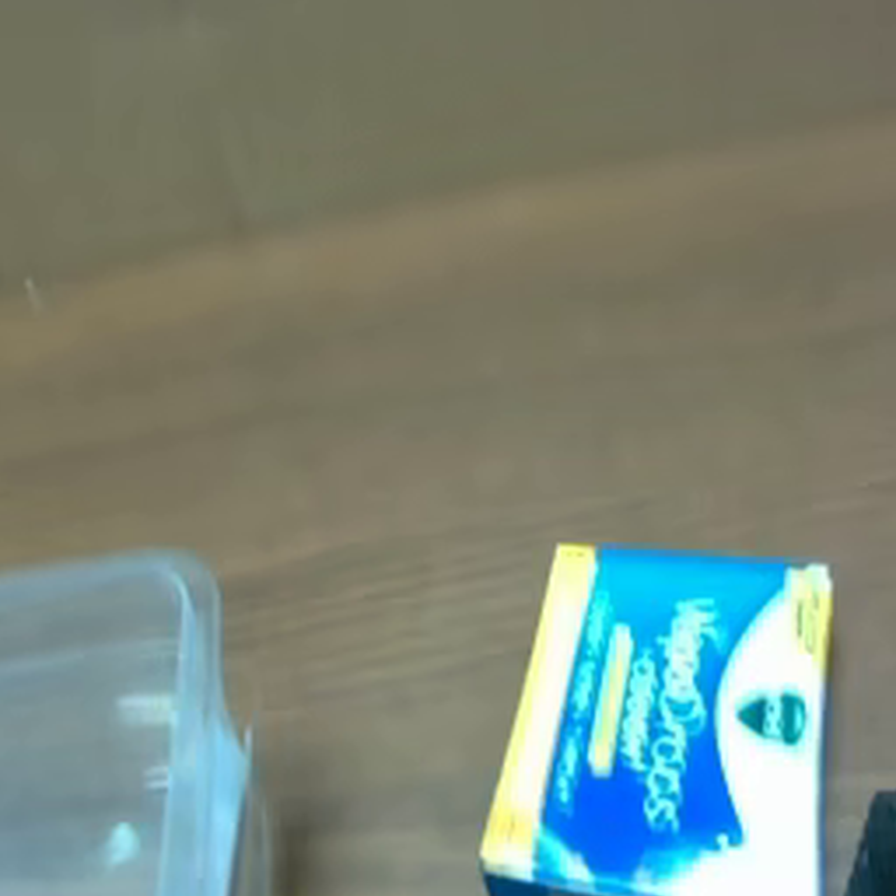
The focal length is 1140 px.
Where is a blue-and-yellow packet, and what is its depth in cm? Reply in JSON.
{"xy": [652, 827], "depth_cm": 28.7}
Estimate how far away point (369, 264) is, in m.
0.573
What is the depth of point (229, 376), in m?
0.529
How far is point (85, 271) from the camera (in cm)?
64.1
